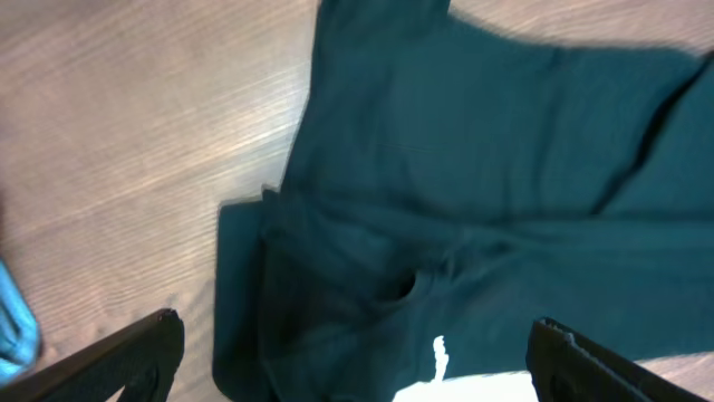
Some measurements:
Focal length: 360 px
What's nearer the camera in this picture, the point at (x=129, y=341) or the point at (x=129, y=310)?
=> the point at (x=129, y=341)
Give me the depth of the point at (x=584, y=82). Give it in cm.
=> around 32.3 cm
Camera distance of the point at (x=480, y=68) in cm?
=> around 31.7 cm
